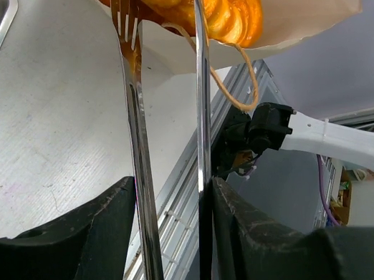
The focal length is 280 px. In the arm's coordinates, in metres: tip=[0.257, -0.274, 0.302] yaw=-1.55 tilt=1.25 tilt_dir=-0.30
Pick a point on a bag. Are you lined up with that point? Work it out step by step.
Bag: pixel (302, 5)
Going straight down, the gripper lands at: (27, 203)
Gap right in the image ~ 0.232 m
Gap up in the image ~ 0.254 m
Image right, in the arm's axes = (cos(yaw), sin(yaw)) = (cos(-1.55), sin(-1.55)) = (0.021, -1.000)
Image up, in the arm's axes = (-sin(yaw), cos(yaw)) = (1.000, 0.021)
Move = gap right * image right + gap up * image up = 0.232 * (0.021, -1.000) + 0.254 * (1.000, 0.021) = (0.259, -0.227) m
Goal = tip + move = (0.257, -0.274) + (0.259, -0.227) = (0.516, -0.501) m
Length of the move = sqrt(0.259**2 + (-0.227)**2) = 0.344 m
Lined up (within 0.02 m)? 0.344 >= 0.02, so no
